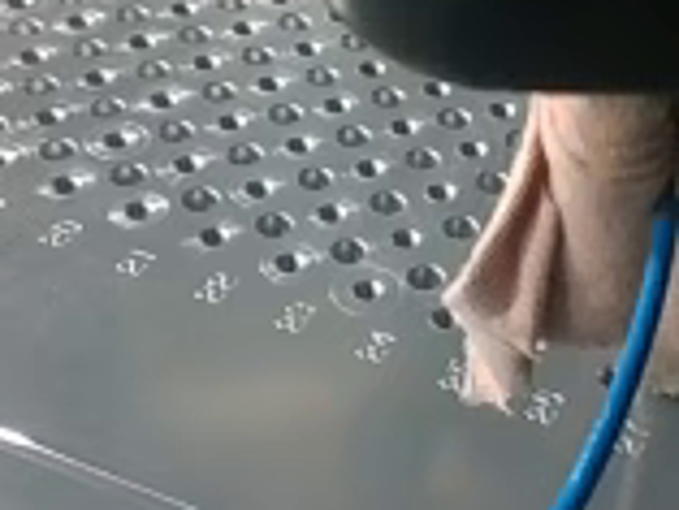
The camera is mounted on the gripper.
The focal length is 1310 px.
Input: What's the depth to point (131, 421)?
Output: 0.276m
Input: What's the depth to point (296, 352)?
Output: 0.289m
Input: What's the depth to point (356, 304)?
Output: 0.300m
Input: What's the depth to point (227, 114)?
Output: 0.354m
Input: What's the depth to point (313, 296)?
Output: 0.302m
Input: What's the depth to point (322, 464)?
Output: 0.267m
